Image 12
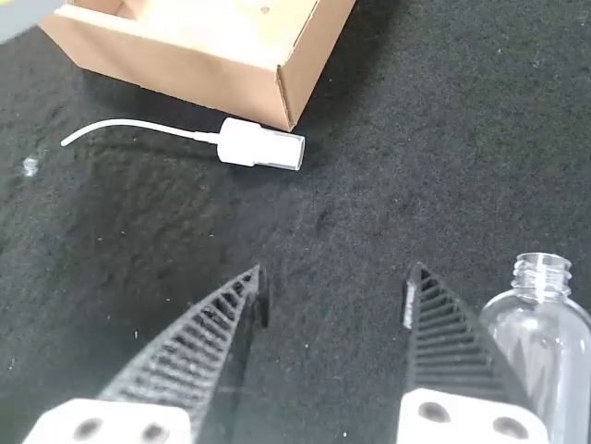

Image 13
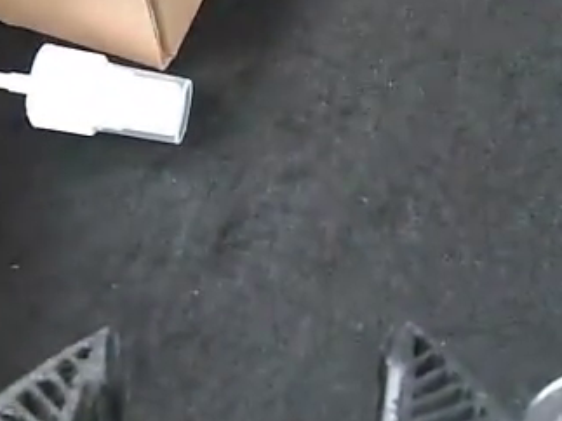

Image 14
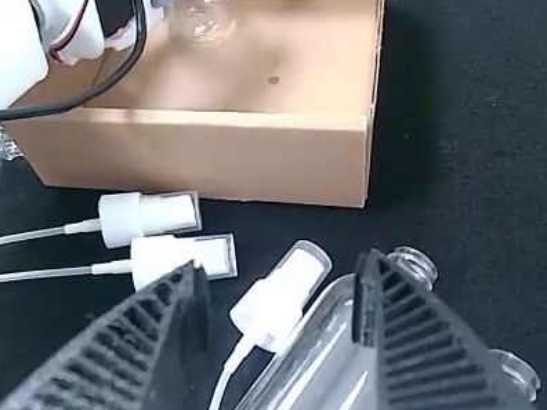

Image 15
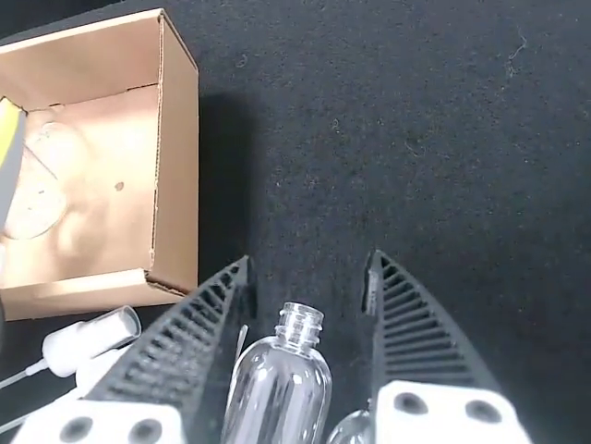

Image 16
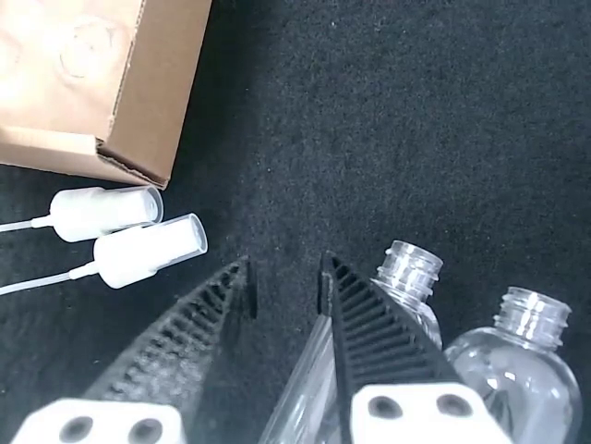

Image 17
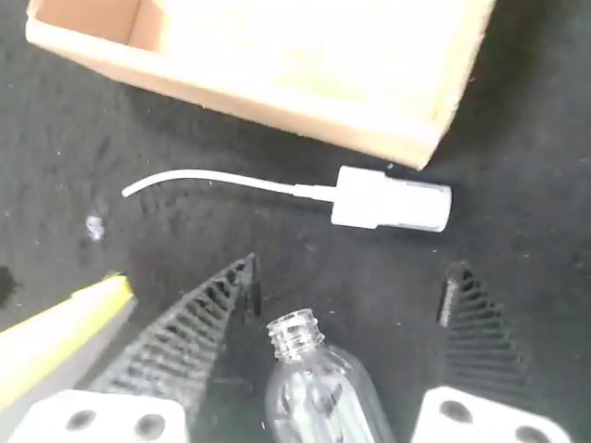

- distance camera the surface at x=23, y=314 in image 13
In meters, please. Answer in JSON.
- {"value_m": 0.198}
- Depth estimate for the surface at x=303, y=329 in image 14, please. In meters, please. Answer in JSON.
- {"value_m": 0.230}
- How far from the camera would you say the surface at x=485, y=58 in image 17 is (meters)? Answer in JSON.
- {"value_m": 0.165}
